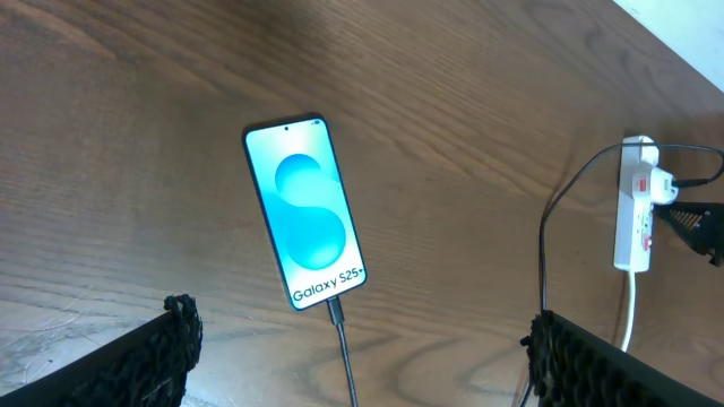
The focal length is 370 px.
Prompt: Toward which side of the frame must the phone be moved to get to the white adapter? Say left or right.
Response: Right.

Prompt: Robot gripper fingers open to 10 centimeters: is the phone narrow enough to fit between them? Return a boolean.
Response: True

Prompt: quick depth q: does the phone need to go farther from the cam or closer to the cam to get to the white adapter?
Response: Farther.

